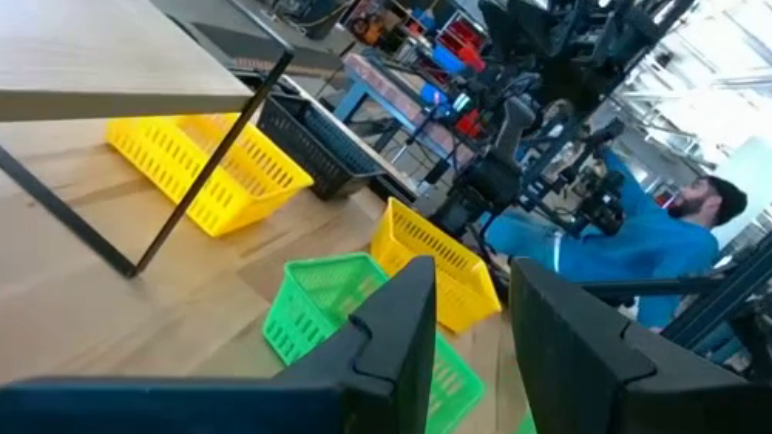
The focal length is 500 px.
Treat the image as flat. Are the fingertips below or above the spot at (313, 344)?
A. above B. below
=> A
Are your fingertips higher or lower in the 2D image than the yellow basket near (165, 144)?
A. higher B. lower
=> B
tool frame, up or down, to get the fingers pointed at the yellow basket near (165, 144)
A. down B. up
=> A
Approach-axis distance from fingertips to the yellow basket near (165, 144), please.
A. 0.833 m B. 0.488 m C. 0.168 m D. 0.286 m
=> D
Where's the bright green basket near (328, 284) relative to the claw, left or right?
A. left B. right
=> A
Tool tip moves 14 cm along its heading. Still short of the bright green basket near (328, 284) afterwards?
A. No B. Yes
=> B
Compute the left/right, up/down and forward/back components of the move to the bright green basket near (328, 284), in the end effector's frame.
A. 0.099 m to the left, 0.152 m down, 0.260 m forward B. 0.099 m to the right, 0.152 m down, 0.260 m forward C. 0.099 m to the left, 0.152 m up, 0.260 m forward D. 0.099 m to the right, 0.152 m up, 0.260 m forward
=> A
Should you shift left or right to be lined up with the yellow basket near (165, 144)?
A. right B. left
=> B
